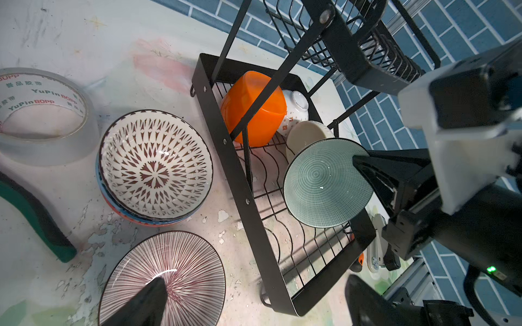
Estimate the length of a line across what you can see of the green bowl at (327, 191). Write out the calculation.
True size ≈ 11.1 cm
Opposite edges: (321, 140), (333, 226)
Apparent size = √((333 − 321)² + (226 − 140)²) = 87 px
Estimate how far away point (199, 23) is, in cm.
45.5
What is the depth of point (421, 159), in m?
0.164
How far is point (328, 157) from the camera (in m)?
0.250
